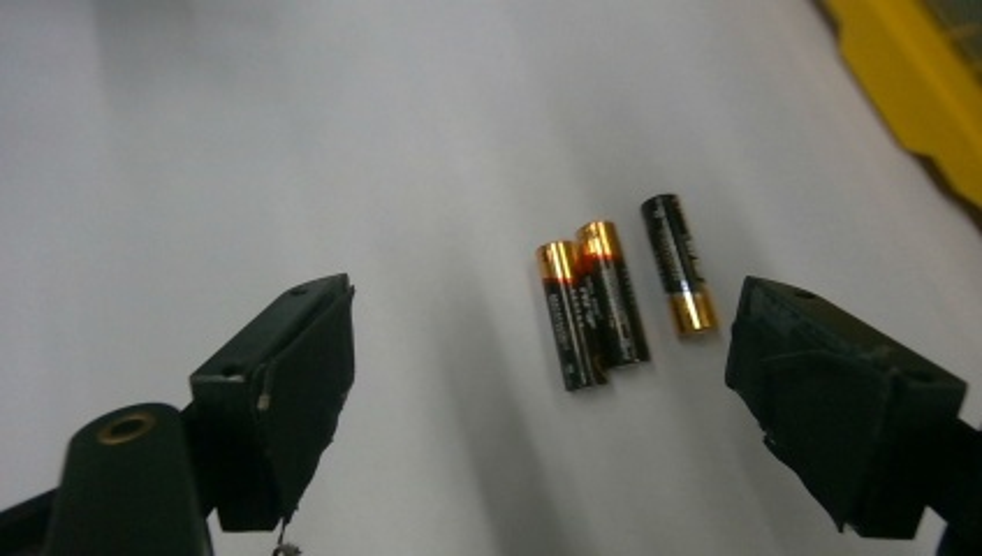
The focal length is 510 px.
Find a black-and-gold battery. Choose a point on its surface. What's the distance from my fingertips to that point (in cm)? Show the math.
Where the fingertips would meet: at (530, 306), depth ≈ 11.2 cm
Black-and-gold battery: at (601, 253), depth ≈ 16.9 cm
Ahead = object depth - fingertip depth = 16.9 - 11.2 = 5.7 cm
Right of the fingertips ≈ 2.8 cm
Down from the fingertips ≈ -1.4 cm
Total distance = sqrt(ahead^2 + right^2 + down^2) = sqrt(5.7^2 + 2.8^2 + (-1.4)^2) = 6.5 cm
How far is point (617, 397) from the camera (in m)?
0.167
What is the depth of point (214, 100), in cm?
20.1
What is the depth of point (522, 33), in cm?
21.3
